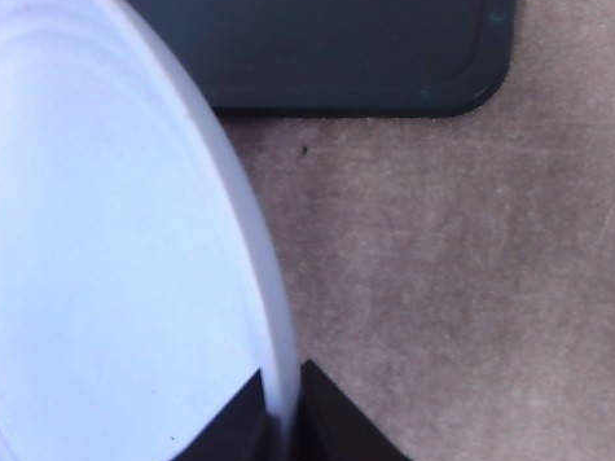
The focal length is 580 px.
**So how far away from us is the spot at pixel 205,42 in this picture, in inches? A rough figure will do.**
12 inches

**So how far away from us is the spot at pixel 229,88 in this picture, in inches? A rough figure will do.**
11 inches

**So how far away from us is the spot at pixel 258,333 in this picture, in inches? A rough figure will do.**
4 inches

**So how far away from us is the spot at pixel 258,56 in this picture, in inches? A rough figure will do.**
11 inches

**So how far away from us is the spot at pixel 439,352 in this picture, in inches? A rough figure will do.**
9 inches

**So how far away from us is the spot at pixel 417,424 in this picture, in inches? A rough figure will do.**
9 inches

